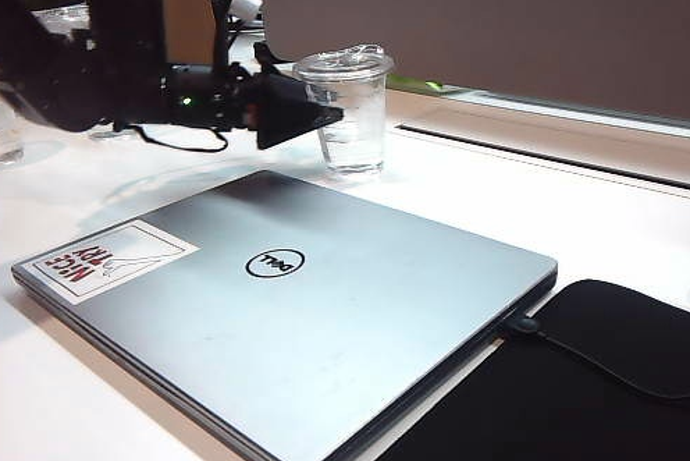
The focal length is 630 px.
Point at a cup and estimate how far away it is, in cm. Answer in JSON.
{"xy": [351, 116], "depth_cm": 59.2}
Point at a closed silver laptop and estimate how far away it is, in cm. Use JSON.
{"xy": [288, 305], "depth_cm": 39.0}
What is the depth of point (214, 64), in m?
0.56
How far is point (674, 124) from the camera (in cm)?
70.4
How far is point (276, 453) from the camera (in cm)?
28.7
